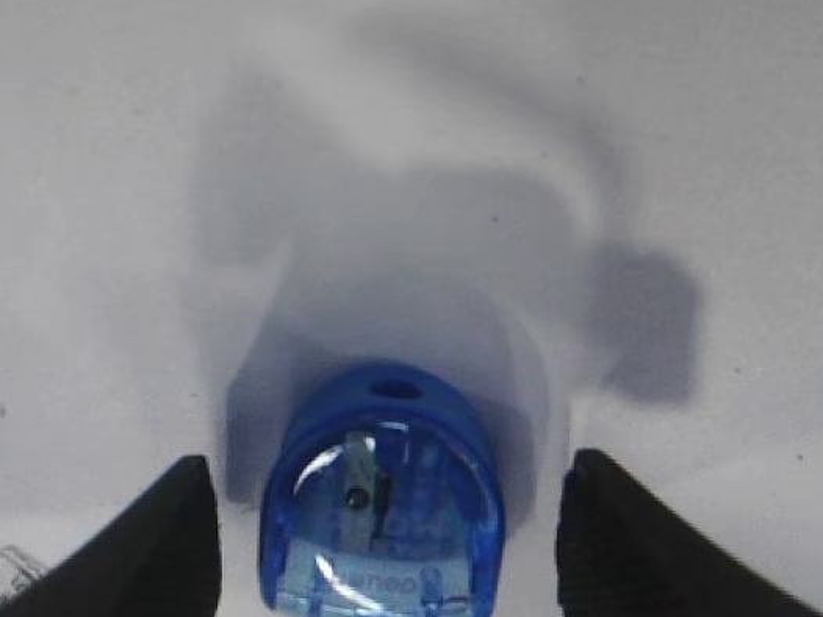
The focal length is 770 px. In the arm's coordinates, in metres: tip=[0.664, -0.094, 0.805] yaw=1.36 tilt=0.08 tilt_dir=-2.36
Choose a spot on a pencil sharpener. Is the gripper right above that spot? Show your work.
Pencil sharpener: at (382, 500)
Going straight down, the gripper lands at: (383, 474)
Offset right in the image: about 0.000 m
Offset up in the image: about 0.001 m
Image right, in the arm's axes = (cos(yaw), sin(yaw)) = (cos(1.36), sin(1.36)) = (0.209, 0.978)
Image up, in the arm's axes = (-sin(yaw), cos(yaw)) = (-0.978, 0.209)
Move = offset right * image right + offset up * image up = 0.000 * (0.209, 0.978) + 0.001 * (-0.978, 0.209) = (-0.001, 0.000) m
New position = tip + move = (0.664, -0.094) + (-0.001, 0.000) = (0.663, -0.094) m
Distance to move = sqrt((-0.001)^2 + 0.000^2) = 0.001 m
Lined up (within 0.02 m)? 0.001 < 0.02, so yes
